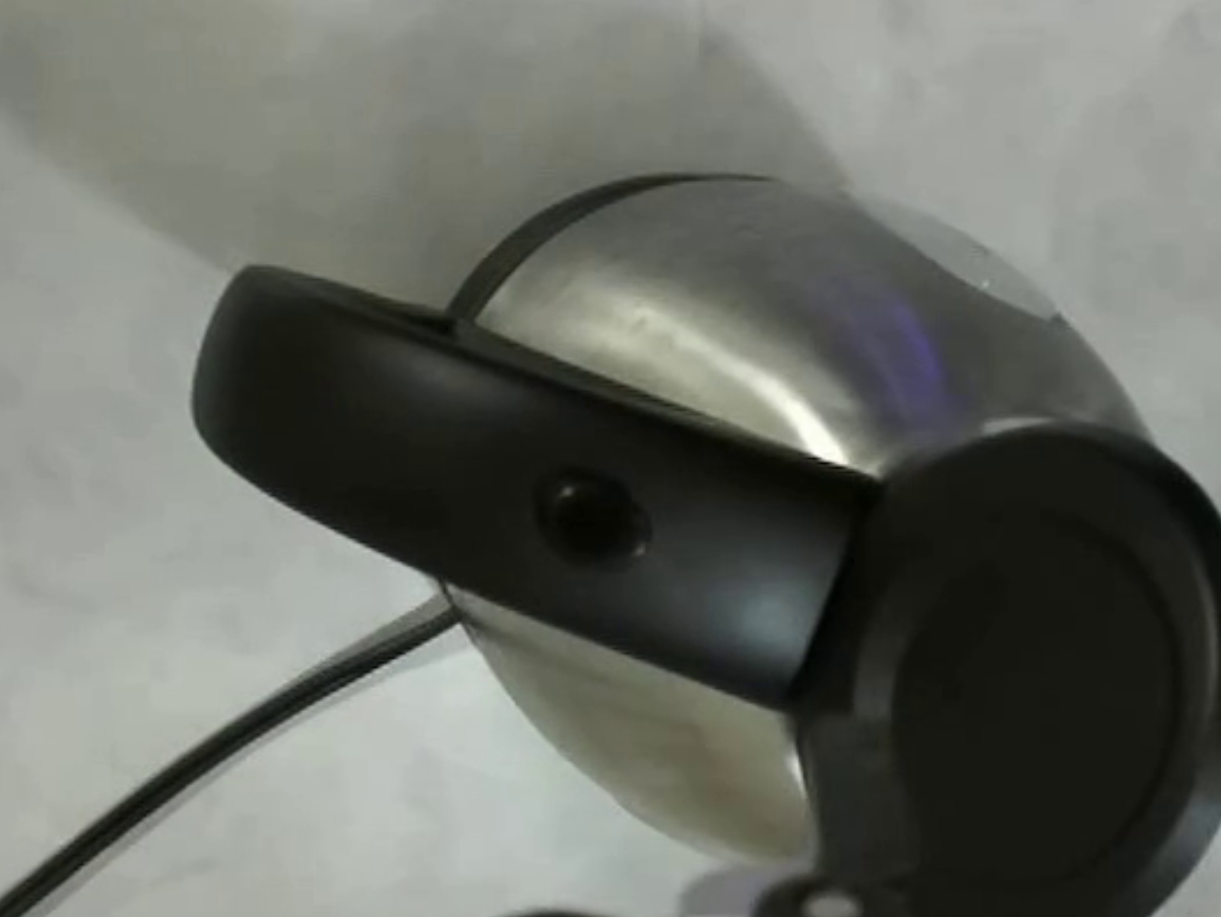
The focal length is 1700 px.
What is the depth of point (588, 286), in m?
0.369
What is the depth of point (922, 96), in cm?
49.8
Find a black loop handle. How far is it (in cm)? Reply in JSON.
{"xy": [507, 472], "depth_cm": 26.7}
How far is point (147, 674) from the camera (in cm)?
47.6
